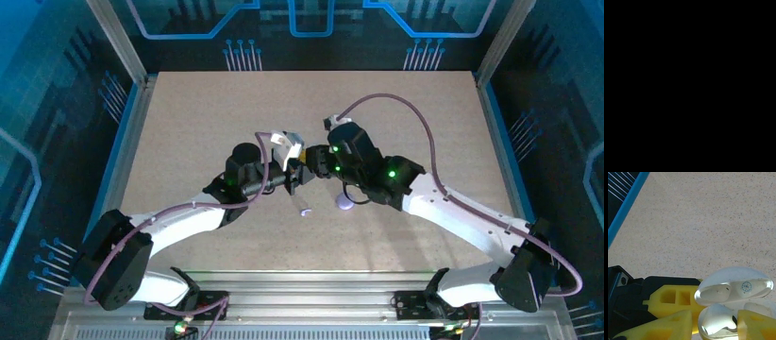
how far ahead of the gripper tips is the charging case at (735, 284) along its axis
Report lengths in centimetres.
1.3 centimeters
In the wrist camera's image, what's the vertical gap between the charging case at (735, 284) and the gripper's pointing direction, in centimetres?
up by 1.4 centimeters
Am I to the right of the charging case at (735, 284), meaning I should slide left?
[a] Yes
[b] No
[b]
